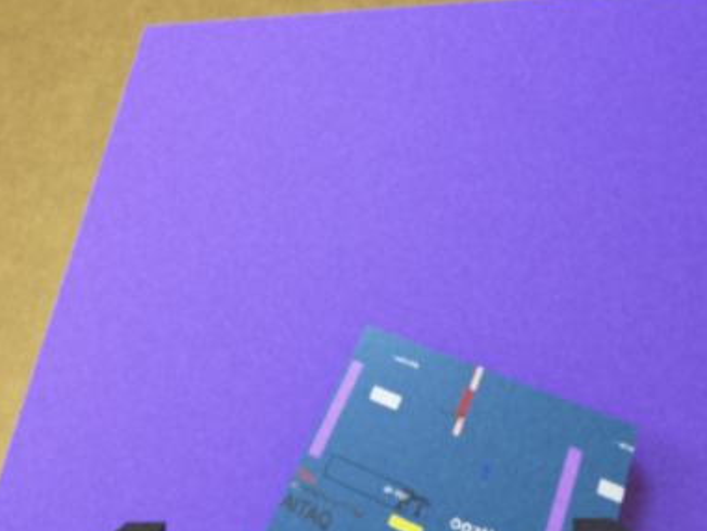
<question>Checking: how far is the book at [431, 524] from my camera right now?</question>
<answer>36.8 cm.</answer>
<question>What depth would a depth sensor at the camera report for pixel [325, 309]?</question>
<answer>47.3 cm.</answer>
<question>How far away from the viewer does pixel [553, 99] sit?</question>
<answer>54.9 cm.</answer>
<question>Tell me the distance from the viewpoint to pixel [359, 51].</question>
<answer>60.8 cm.</answer>
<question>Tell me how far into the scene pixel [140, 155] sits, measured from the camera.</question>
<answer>57.2 cm.</answer>
